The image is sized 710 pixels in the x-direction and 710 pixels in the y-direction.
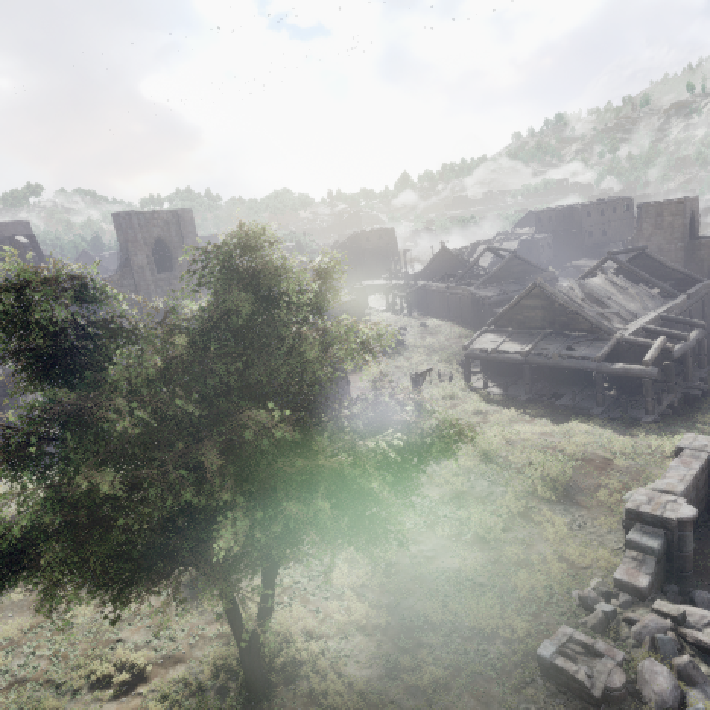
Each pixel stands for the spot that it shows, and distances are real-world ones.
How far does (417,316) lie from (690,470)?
36.8m

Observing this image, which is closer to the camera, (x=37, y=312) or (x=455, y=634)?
(x=37, y=312)

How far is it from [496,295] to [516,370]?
45.9 ft

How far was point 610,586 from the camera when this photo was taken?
1340cm

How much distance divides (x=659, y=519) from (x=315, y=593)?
385 inches

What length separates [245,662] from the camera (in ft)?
35.4

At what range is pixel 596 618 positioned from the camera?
39.2 feet

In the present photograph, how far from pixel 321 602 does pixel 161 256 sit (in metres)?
38.1

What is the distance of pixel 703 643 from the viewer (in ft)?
35.1

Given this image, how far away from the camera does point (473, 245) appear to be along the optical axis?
66724mm

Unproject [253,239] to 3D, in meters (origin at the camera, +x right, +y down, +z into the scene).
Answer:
(-1.83, -2.11, 8.86)

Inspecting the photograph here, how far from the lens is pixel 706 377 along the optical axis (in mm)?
27130

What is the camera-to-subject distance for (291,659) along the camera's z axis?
38.0 feet

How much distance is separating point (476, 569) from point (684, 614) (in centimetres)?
516

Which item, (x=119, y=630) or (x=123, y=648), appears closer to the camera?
(x=123, y=648)

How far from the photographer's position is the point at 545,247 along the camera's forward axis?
6227 centimetres

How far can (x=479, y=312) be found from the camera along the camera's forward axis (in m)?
43.3

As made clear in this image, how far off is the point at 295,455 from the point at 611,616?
10134 millimetres

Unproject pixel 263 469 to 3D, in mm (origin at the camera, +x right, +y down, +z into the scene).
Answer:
(-1255, 1579, 6870)

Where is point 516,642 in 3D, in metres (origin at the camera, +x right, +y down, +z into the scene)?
(3.90, 6.90, 11.72)

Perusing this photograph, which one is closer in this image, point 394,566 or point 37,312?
point 37,312

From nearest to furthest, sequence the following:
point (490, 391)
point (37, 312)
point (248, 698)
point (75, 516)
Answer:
point (75, 516)
point (37, 312)
point (248, 698)
point (490, 391)

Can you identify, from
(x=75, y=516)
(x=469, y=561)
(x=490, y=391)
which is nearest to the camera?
(x=75, y=516)
